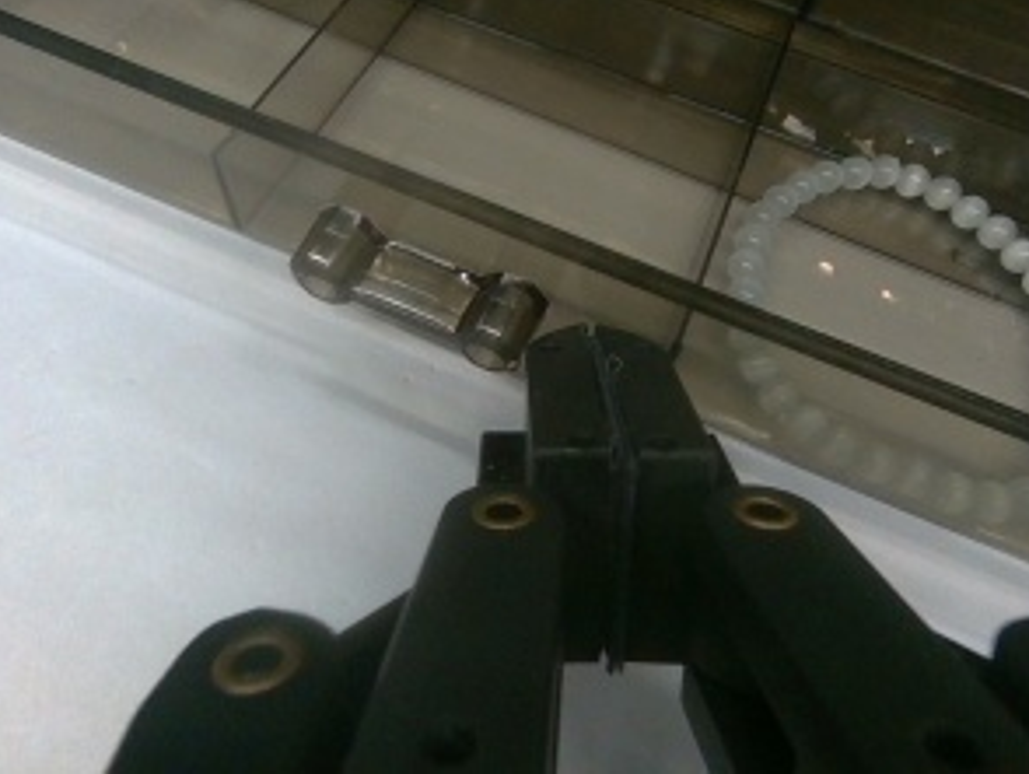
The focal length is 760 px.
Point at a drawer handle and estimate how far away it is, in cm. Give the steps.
Location: (418, 288)
Opposite edges: (306, 240), (529, 334)
Apparent size = √((529 − 306)² + (334 − 240)²) = 242 px
Actual size ≈ 2.9 cm
Depth = focal length × actual size ÷ apparent size = 760 × 2.9 ÷ 242 = 9.1 cm
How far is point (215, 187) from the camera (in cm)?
10.3
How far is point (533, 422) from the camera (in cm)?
7.6
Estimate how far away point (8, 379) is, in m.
0.114
